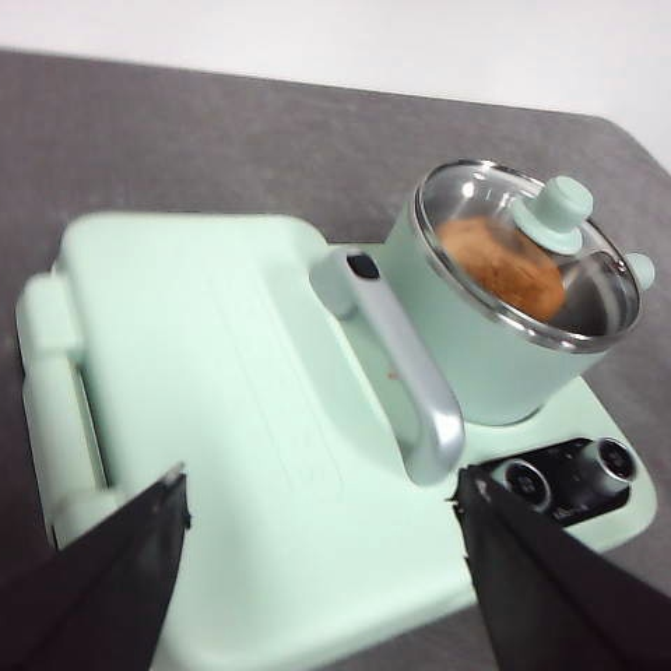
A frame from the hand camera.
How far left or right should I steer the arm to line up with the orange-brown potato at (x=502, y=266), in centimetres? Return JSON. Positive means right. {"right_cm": 11}
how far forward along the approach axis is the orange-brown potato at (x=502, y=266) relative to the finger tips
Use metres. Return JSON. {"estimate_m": 0.28}
